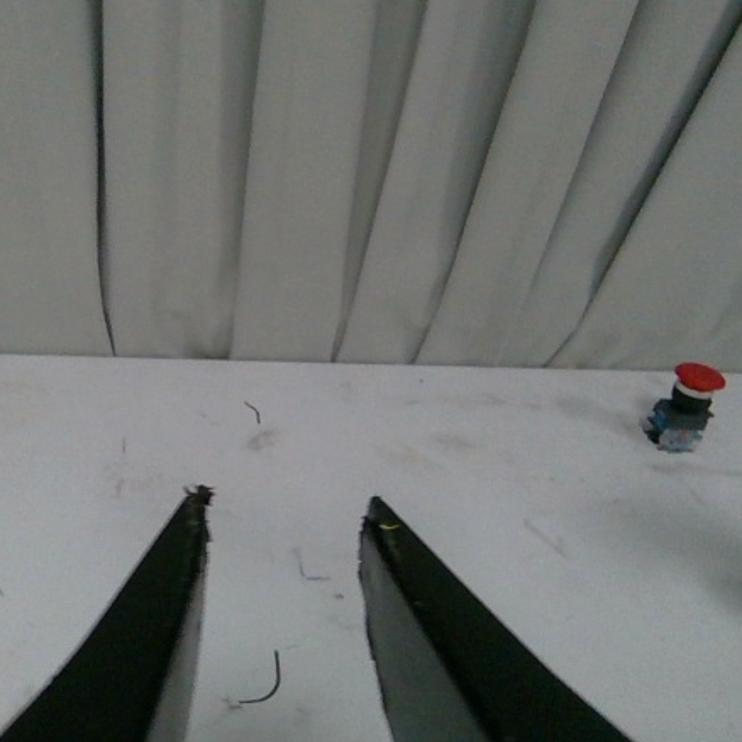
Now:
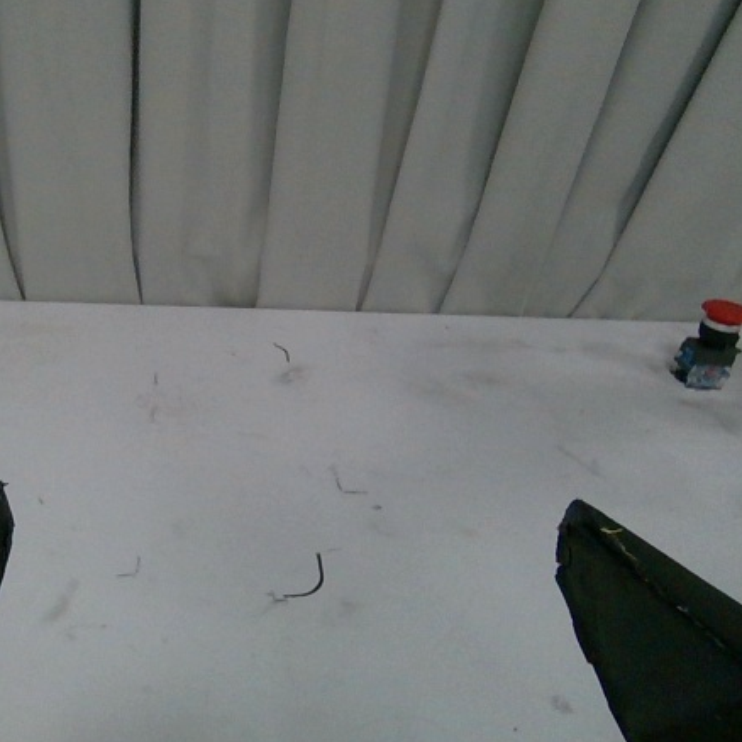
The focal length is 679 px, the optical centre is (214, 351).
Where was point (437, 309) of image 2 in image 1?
[413, 360]
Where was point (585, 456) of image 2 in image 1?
[552, 532]
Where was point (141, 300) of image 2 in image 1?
[113, 352]
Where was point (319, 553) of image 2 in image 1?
[277, 651]
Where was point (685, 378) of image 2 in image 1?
[657, 440]
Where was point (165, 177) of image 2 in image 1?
[132, 237]
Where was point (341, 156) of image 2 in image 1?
[311, 218]
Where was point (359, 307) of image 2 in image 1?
[334, 358]
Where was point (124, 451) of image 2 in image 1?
[88, 532]
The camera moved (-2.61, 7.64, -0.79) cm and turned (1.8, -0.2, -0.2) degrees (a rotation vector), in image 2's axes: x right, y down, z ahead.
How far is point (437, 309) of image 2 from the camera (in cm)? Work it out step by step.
In image 1: (413, 360)
Lens distortion: small
With the camera's turn undone = (413, 360) rotated by (-1.8, 0.2, 0.2) degrees = (416, 382)
Shift in y = 382 - 309 = 73 px
Pixels from centre = 382 - 351 = 31 px
Depth = (focal length · move down - pixels from centre · move ahead) / shift = (679 · 7.64 - 31 · (-0.79)) / 73 = (5187.56 - (-24.49)) / 73 = 5212.05 / 73 = 71.4 cm
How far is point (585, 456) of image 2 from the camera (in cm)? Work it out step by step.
In image 1: (552, 532)
Lens distortion: small
With the camera's turn undone = (552, 532) rotated by (-1.8, 0.2, 0.2) degrees = (557, 557)
Shift in y = 557 - 456 = 101 px
Pixels from centre = 557 - 351 = 206 px
Depth = (focal length · move down - pixels from centre · move ahead) / shift = (679 · 7.64 - 206 · (-0.79)) / 101 = (5187.56 - (-162.74)) / 101 = 5350.3 / 101 = 53.0 cm
